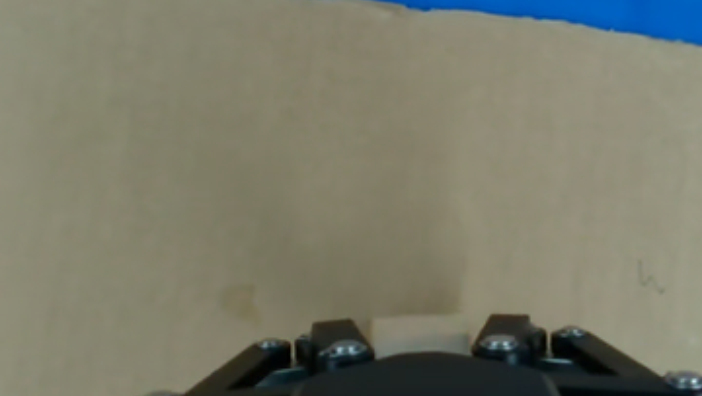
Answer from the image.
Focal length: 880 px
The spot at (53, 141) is 0.0 cm above the work surface.
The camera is 30.3 cm above the work surface.
